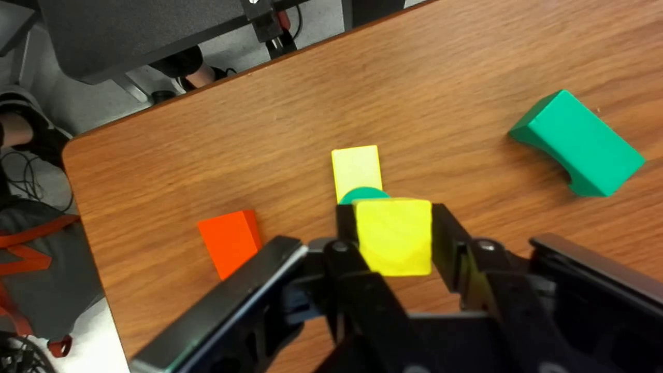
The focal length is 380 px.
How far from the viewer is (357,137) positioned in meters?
0.256

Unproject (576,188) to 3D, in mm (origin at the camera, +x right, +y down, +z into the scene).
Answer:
(151, 1, 235)

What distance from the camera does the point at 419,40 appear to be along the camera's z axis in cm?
25.2

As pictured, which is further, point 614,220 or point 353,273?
point 614,220

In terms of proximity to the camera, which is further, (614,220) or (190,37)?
(190,37)

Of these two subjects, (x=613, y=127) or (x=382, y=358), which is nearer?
(x=382, y=358)

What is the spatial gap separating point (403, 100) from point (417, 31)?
4.6 centimetres

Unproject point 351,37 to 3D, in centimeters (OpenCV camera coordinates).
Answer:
(1.4, -10.1, 25.6)

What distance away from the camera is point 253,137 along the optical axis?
0.862 ft

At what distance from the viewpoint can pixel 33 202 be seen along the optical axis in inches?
35.44

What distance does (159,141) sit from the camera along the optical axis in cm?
26.9

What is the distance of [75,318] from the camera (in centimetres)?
98.1

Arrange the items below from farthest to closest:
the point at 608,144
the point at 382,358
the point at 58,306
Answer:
1. the point at 58,306
2. the point at 608,144
3. the point at 382,358

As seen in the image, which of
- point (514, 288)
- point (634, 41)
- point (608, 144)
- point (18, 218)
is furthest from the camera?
point (18, 218)

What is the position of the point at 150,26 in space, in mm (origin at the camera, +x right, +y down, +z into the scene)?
(-134, -119, 282)

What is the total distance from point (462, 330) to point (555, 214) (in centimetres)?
19.5

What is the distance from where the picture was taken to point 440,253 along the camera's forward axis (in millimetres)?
152

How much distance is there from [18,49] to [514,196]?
3.794 ft

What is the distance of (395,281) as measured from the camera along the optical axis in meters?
0.252

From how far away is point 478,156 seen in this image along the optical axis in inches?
9.79

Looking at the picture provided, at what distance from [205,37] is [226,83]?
0.052 metres

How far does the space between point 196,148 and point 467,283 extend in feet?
0.685

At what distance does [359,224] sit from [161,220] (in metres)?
0.174
